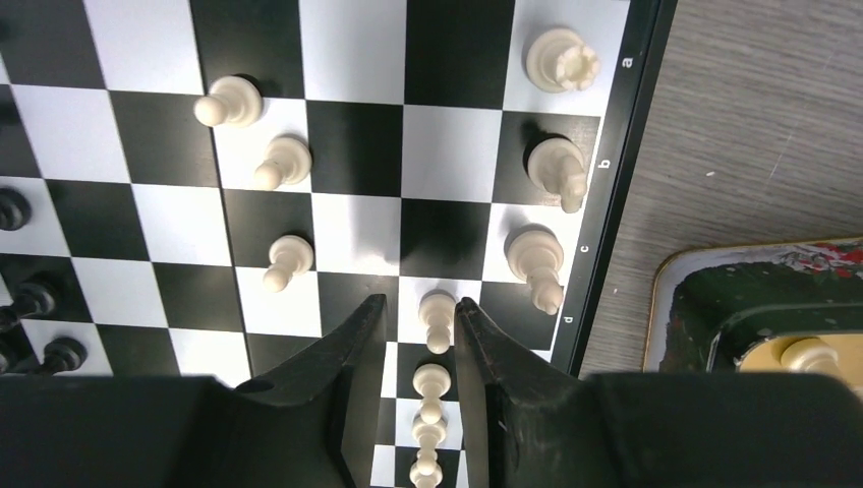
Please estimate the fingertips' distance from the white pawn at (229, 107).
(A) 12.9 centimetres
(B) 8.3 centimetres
B
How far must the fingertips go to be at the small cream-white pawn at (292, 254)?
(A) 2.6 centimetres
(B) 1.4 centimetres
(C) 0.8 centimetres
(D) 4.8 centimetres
D
